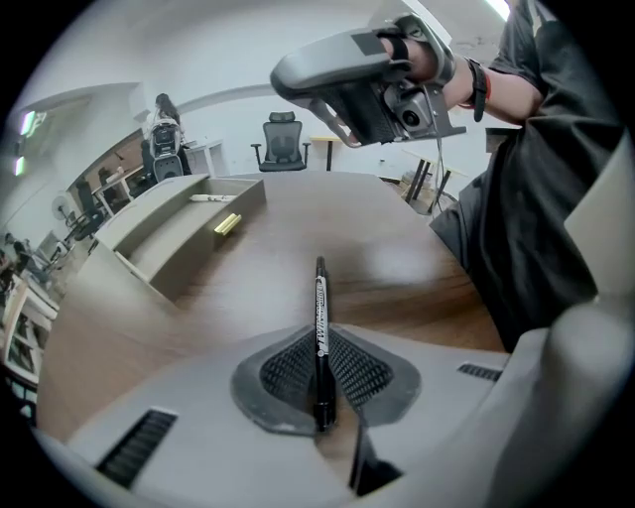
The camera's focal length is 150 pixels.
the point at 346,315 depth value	13 cm
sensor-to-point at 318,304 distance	13 cm
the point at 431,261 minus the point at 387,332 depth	6 cm
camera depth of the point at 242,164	217 cm
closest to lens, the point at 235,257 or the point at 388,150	The point at 235,257
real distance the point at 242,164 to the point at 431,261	290 cm
